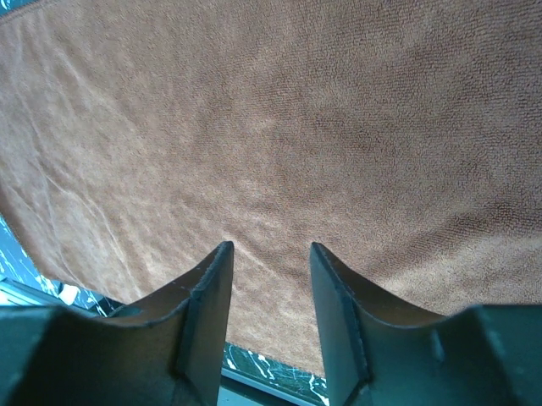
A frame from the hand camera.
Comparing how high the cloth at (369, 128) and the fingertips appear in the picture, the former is higher.
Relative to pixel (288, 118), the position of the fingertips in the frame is lower.
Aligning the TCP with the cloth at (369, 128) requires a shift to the right.
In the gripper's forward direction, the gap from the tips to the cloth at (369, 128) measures 44 mm.
